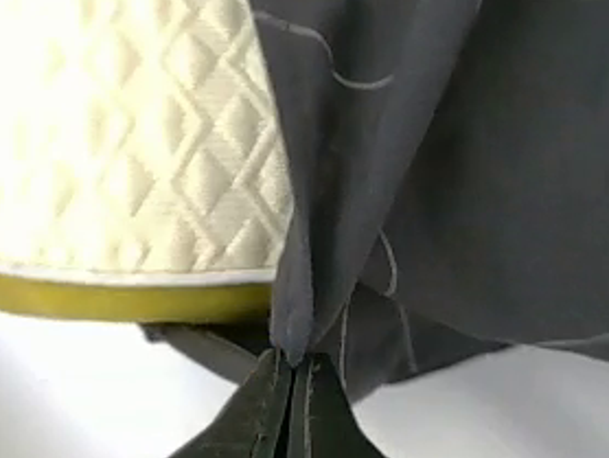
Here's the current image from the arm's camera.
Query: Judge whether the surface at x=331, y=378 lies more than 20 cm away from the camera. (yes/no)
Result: no
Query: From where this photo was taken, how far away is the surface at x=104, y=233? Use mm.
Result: approximately 182 mm
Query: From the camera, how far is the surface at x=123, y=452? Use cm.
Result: approximately 47.2 cm
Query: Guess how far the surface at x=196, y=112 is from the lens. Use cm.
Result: approximately 19.0 cm
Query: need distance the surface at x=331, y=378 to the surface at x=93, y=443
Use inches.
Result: approximately 15.0 in
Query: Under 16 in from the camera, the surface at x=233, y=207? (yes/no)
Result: yes
